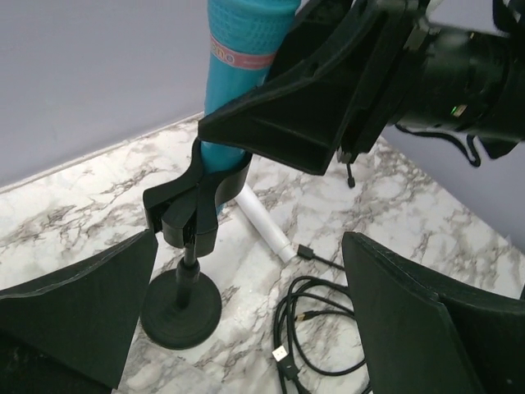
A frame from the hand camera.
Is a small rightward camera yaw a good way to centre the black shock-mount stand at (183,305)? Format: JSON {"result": "no"}
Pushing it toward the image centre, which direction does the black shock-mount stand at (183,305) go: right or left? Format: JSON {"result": "right"}
